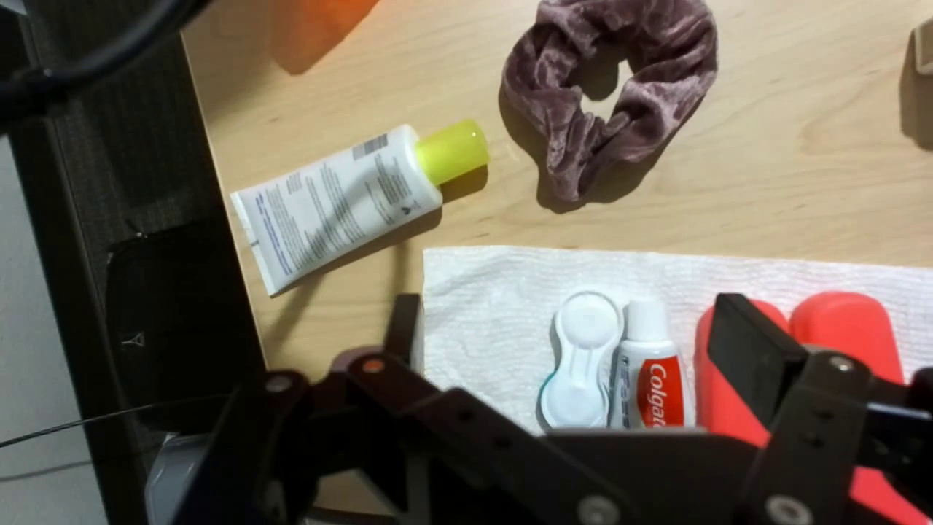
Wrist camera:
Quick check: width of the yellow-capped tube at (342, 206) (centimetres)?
4.1 cm.
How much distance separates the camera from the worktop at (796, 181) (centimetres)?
24.0 cm.
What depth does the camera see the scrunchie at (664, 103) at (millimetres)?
221 mm.
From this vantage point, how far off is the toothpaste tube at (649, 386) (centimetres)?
23.2 cm.
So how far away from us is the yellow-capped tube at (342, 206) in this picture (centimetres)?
24.0 cm.
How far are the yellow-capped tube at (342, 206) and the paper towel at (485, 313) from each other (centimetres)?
8.2 cm.
